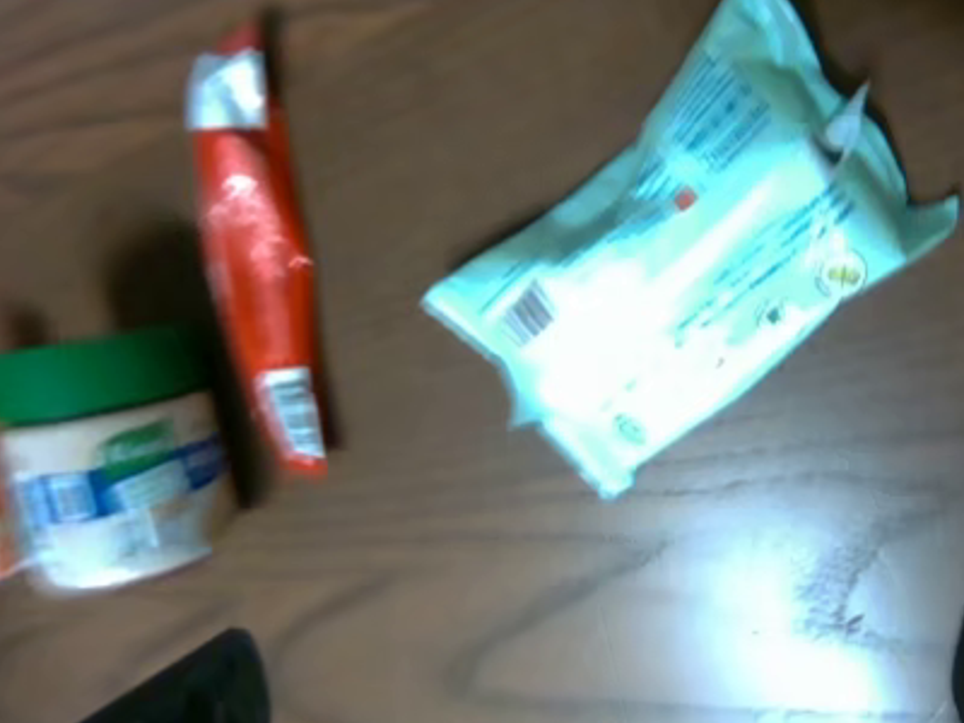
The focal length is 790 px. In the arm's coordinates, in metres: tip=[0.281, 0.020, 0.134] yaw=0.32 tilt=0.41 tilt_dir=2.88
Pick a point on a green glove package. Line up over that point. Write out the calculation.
Green glove package: pixel (649, 297)
Going straight down, the gripper lands at: (764, 419)
Error right in the image ≈ -0.031 m
Error up in the image ≈ 0.037 m
Image right, in the arm's axes = (cos(yaw), sin(yaw)) = (cos(0.32), sin(0.32)) = (0.949, 0.315)
Image up, in the arm's axes = (-sin(yaw), cos(yaw)) = (-0.315, 0.949)
Move = error right · image right + error up · image up = -0.031 · (0.949, 0.315) + 0.037 · (-0.315, 0.949) = (-0.041, 0.025) m
Target = tip + move = (0.281, 0.020) + (-0.041, 0.025) = (0.240, 0.045) m
Length of the move = √((-0.041)² + 0.025²) = 0.048 m
Lined up already (within 0.02 m)? 0.048 ≥ 0.02, so no
